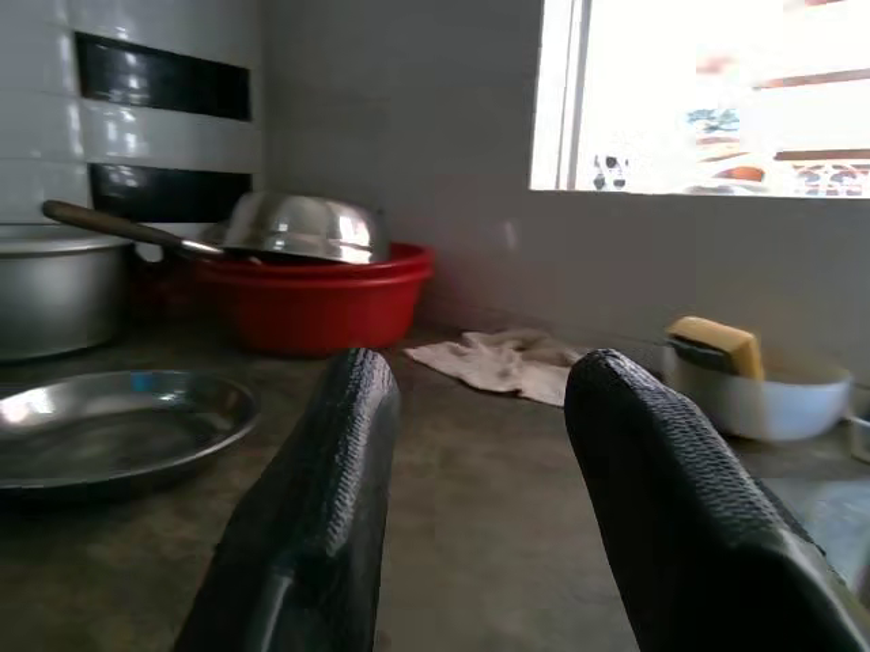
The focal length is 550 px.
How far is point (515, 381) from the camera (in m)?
0.56
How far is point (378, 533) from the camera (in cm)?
7.4
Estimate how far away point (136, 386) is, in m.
0.44
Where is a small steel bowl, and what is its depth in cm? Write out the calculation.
Location: (313, 227)
Edges: (232, 217), (388, 237)
Apparent size = sqrt((388 - 232)^2 + (237 - 217)^2) = 157 px
Real size: about 18.6 cm
Depth = focal length * real size / apparent size = 550 * 18.6 / 157 = 65.2 cm
